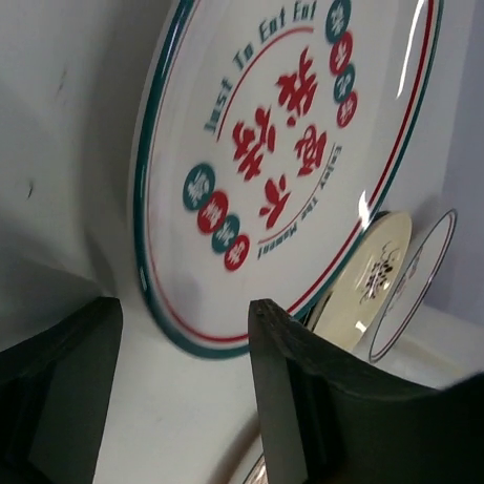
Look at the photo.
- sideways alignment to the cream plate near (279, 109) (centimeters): right: 3.9
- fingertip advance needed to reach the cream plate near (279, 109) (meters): 0.071
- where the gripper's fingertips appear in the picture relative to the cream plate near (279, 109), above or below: below
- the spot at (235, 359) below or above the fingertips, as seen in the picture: below
